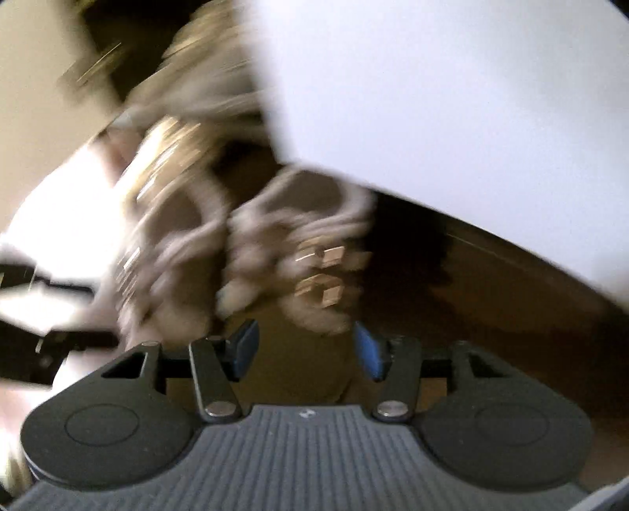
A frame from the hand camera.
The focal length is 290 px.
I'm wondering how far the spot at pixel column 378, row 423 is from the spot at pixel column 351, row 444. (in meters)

About 0.008 m.

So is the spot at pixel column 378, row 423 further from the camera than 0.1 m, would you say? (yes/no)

No.

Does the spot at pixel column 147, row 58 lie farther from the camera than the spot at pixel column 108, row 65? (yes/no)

Yes.

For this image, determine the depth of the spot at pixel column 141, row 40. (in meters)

About 0.346 m.

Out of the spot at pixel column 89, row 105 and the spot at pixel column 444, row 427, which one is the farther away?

The spot at pixel column 89, row 105.

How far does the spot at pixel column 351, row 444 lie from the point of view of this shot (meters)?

About 0.046 m.

